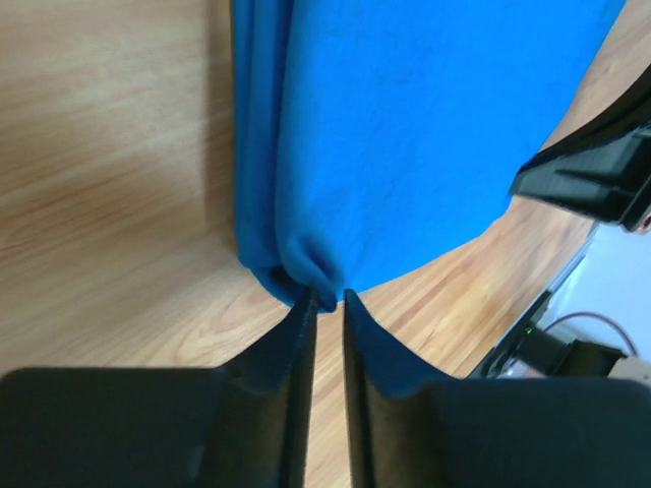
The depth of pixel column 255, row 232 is 0.14 m.
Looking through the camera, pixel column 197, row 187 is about 0.12 m away.
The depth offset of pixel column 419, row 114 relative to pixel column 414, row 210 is -0.03 m.
